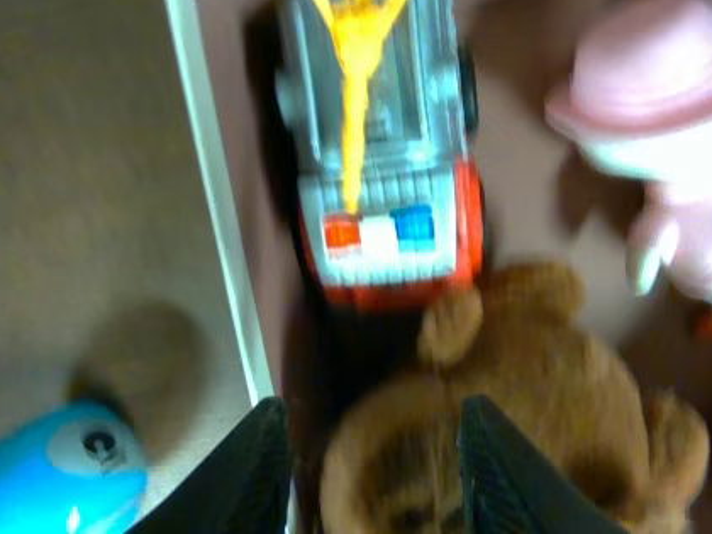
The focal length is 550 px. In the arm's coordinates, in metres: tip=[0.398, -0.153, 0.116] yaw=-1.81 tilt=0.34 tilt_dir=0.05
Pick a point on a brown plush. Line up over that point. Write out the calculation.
Brown plush: at (507, 350)
Where the gripper would land: (399, 317)
Error right in the picture ≈ 0.030 m
Error up in the picture ≈ -0.005 m
Picture right, in the arm's axes = (cos(yaw), sin(yaw)) = (cos(-1.81), sin(-1.81)) = (-0.237, -0.972)
Picture up, in the arm's axes = (-sin(yaw), cos(yaw)) = (0.972, -0.237)
Move = error right × picture right + error up × picture up = 0.030 × (-0.237, -0.972) + (-0.005) × (0.972, -0.237) = (-0.012, -0.028) m
Target = tip + move = (0.398, -0.153) + (-0.012, -0.028) = (0.386, -0.181) m
Distance to move = √((-0.012)² + (-0.028)²) = 0.030 m
Already lined up (within 0.02 m)? 0.030 ≥ 0.02, so no
